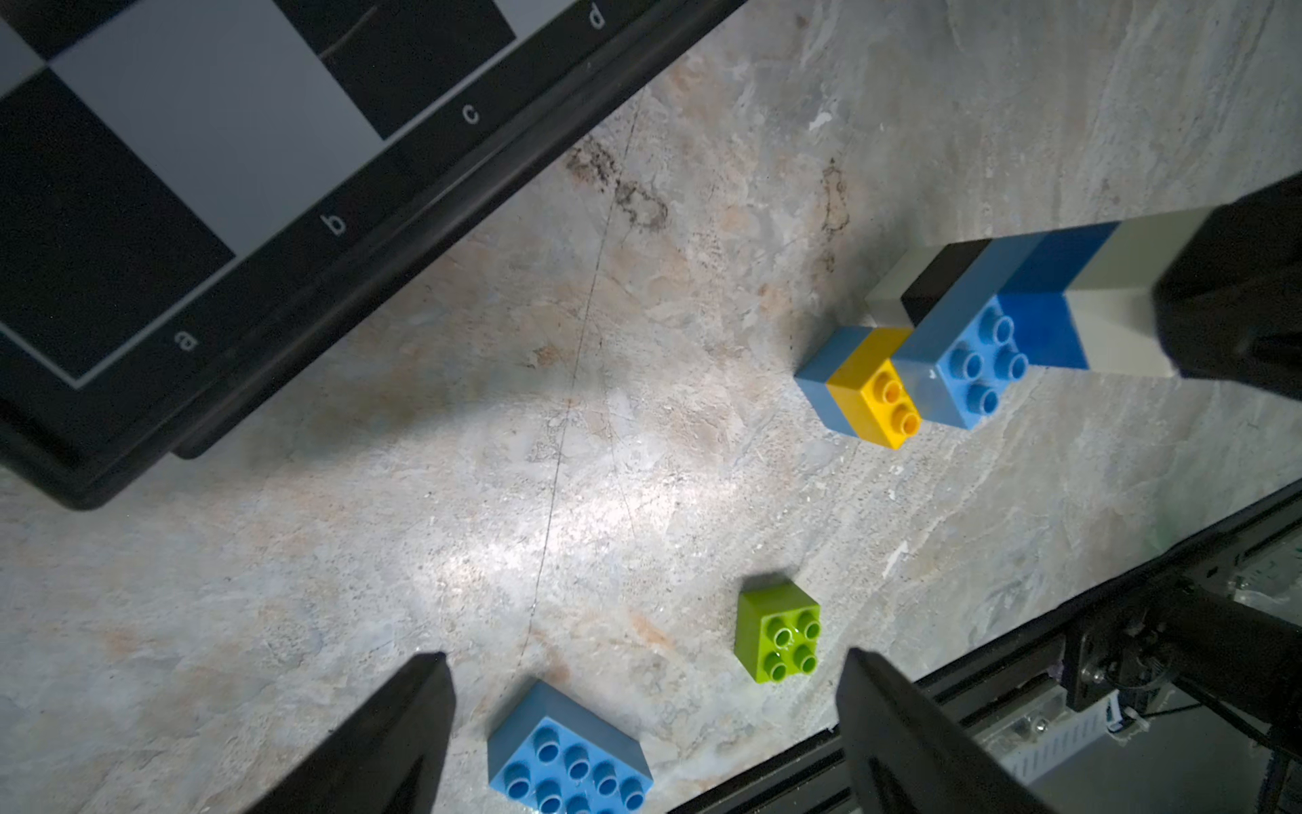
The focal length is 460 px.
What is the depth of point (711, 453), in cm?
19.5
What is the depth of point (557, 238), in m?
0.16
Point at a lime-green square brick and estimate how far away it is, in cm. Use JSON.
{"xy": [780, 625], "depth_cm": 19.8}
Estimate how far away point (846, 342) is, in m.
0.19
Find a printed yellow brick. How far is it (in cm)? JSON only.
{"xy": [865, 388], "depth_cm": 16.9}
